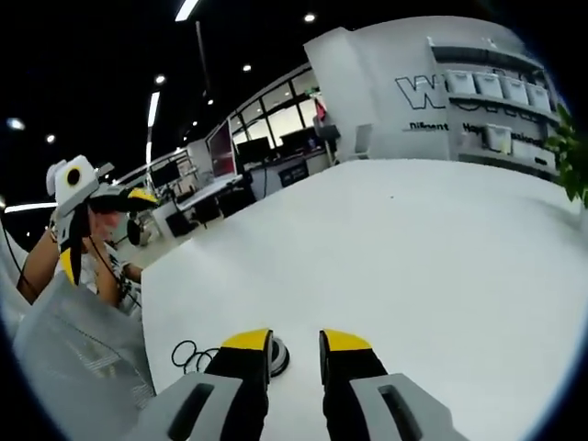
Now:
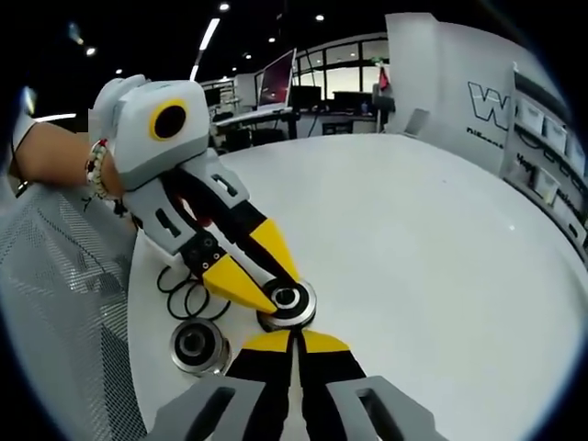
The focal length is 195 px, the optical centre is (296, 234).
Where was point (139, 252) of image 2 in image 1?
[149, 339]
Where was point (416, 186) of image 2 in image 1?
[365, 213]
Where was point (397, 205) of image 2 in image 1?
[348, 241]
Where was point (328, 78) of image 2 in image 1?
[271, 124]
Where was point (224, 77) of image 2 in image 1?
[178, 148]
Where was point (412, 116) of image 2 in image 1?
[357, 134]
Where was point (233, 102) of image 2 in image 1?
[192, 172]
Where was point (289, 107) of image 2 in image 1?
[240, 175]
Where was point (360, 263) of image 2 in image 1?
[320, 305]
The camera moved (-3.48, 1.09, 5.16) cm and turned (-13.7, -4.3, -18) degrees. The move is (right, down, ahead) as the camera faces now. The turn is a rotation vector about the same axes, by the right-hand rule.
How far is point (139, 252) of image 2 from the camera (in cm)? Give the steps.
Same point in image 1: (149, 339)
Lens distortion: too large to triangulate
Depth: about 19.5 cm
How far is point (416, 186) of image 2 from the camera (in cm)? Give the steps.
Same point in image 1: (365, 213)
Lens distortion: too large to triangulate
Depth: about 32.0 cm
